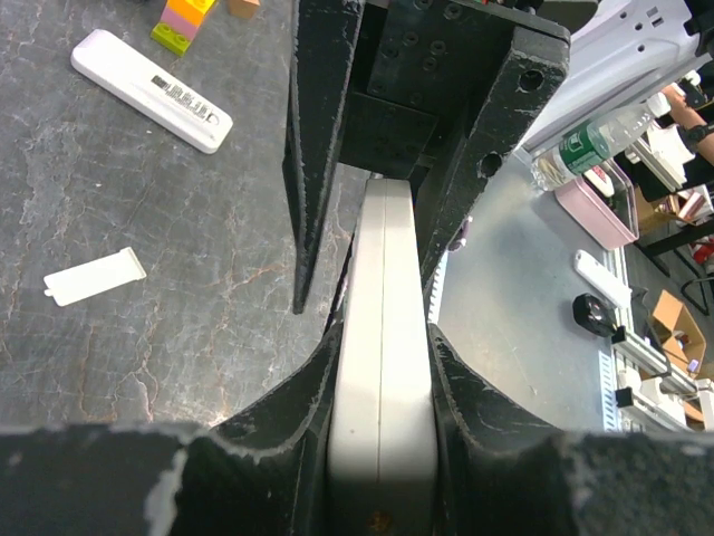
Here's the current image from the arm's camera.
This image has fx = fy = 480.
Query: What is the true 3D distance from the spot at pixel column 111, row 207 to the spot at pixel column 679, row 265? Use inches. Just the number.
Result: 152.2
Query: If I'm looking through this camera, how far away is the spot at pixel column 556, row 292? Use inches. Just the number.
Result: 29.1
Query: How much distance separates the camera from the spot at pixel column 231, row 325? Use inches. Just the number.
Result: 16.2
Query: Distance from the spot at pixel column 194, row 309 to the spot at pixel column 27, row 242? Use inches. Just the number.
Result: 4.8
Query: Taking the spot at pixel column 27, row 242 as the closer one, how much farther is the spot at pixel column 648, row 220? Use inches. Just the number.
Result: 107.9
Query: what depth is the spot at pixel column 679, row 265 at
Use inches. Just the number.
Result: 130.4
